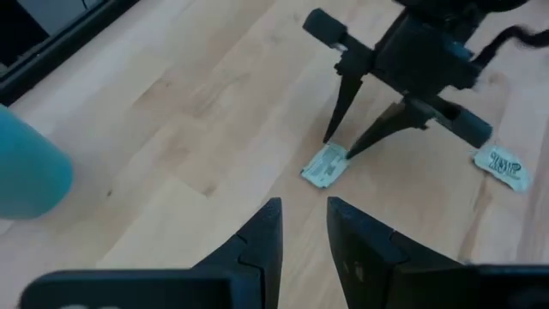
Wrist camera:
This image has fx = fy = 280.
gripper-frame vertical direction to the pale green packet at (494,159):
down
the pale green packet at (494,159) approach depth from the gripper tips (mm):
182
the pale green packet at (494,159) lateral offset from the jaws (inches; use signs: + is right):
8.8
